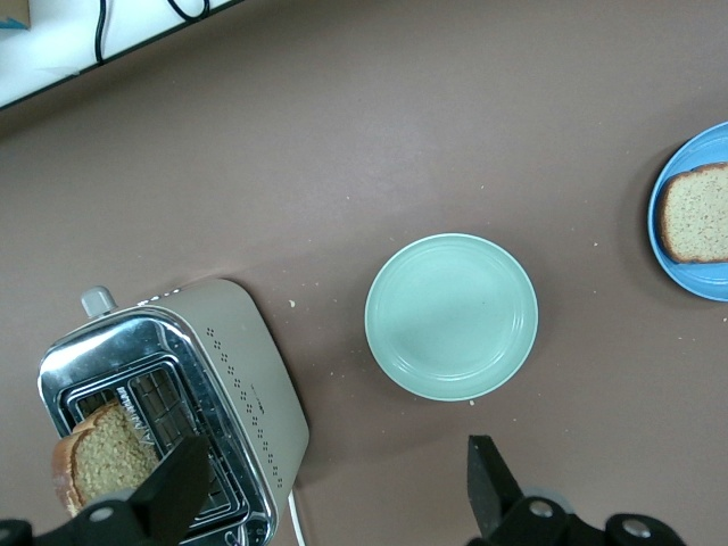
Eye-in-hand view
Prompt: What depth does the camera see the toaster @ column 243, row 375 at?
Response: 423 mm

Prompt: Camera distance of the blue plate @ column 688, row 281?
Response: 497 mm

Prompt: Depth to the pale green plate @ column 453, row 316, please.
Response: 527 mm

